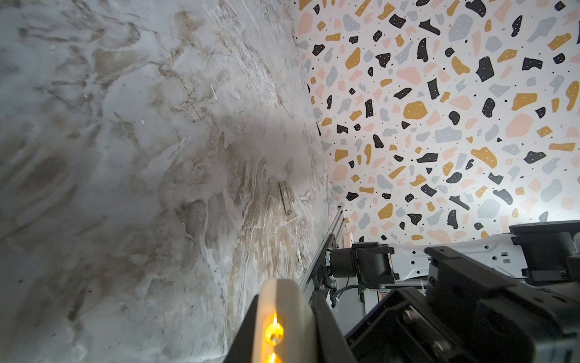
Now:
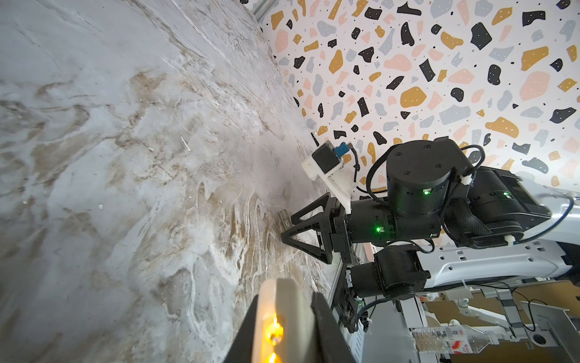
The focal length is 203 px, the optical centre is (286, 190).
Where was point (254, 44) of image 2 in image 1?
[281, 19]
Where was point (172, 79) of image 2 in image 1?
[209, 27]
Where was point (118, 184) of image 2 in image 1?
[157, 107]
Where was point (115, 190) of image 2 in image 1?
[155, 112]
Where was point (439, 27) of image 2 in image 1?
[452, 51]
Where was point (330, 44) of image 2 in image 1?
[351, 40]
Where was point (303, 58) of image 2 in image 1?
[322, 47]
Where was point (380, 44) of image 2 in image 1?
[397, 53]
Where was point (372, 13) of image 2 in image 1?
[396, 21]
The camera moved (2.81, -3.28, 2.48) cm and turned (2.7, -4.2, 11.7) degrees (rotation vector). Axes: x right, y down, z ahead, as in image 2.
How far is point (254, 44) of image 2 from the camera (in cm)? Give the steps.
In image 1: (281, 19)
Lens distortion: small, but non-square pixels can throw off triangulation
Depth ≈ 55.4 cm
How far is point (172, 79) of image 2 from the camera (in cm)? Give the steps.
In image 1: (209, 27)
Lens distortion: small, but non-square pixels can throw off triangulation
Depth ≈ 26.7 cm
